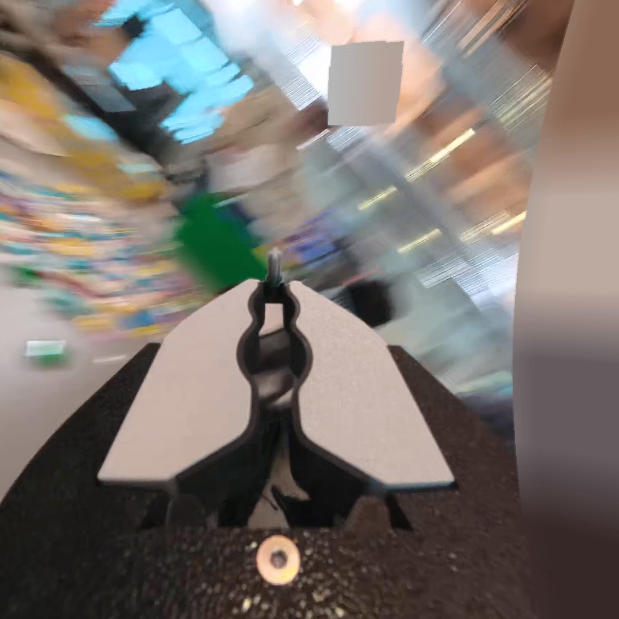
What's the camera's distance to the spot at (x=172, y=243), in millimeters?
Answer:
724
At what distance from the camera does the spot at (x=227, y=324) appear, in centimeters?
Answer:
10.1
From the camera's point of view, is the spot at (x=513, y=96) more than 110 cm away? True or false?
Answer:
True
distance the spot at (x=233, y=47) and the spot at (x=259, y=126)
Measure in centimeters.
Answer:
95.2
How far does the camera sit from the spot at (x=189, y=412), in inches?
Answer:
2.9
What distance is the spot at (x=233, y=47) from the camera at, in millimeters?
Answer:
4341
